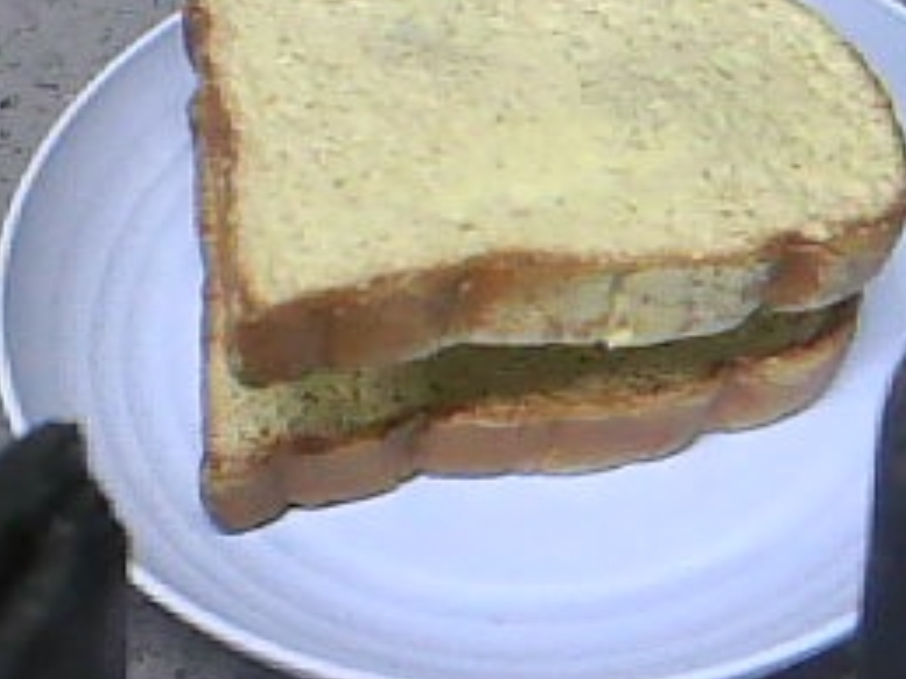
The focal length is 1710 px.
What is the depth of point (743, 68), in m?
0.367
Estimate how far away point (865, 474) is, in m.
0.345
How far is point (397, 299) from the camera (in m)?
0.307
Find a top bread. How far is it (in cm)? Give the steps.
Pixel: (550, 152)
Edge pixels: (200, 186), (893, 117)
Apparent size = sqrt((893 - 200)^2 + (186 - 117)^2) = 696 px
True size ≈ 14.3 cm
Depth = focal length * true size / apparent size = 1710 * 14.3 / 696 = 35.1 cm
